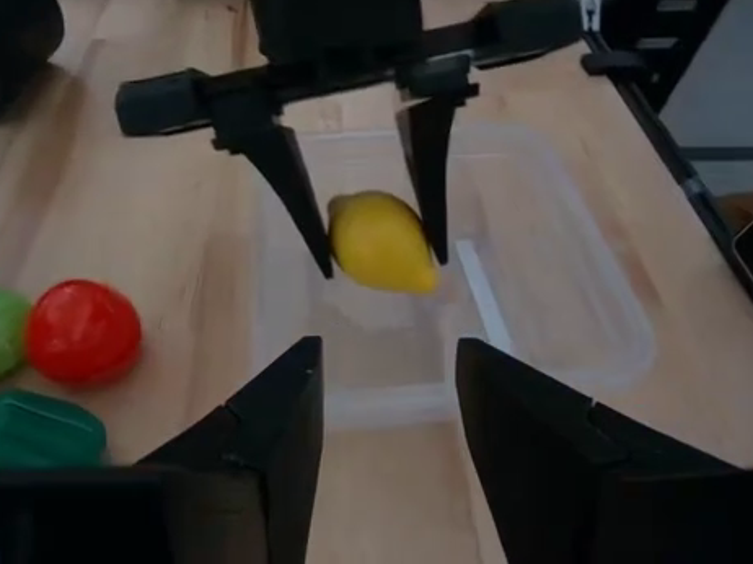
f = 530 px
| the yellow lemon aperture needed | 44 mm |
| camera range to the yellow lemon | 234 mm |
